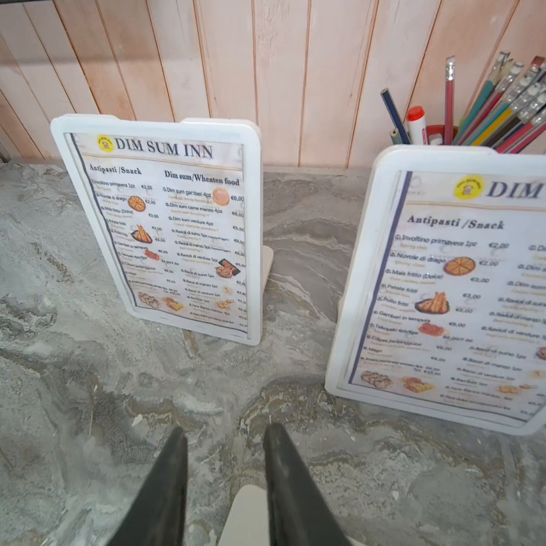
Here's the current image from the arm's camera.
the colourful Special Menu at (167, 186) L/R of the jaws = left
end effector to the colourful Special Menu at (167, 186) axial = 171 mm
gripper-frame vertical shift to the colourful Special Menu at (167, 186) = up 37 mm
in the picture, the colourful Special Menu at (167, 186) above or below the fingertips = above
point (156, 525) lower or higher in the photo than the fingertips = lower
